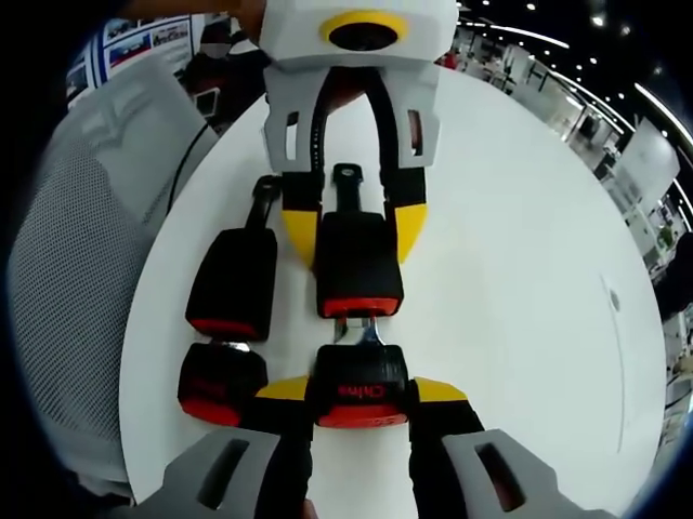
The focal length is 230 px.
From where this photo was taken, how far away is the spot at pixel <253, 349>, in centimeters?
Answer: 13.7 centimeters
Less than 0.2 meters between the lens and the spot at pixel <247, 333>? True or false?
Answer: true
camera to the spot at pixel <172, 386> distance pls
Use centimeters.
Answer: 11.2 centimeters
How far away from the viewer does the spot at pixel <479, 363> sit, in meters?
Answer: 0.143 meters
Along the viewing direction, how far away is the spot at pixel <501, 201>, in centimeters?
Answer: 24.2 centimeters
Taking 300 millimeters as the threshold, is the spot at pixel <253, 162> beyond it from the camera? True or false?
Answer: false
